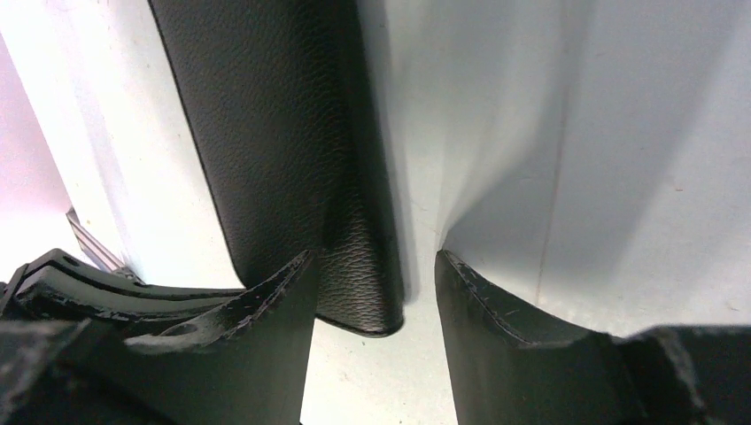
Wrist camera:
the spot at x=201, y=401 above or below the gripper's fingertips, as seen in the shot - Below
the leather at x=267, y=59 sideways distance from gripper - Left 0.043 meters
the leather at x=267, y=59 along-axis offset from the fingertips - 0.057 meters
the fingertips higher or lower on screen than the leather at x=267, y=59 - Lower
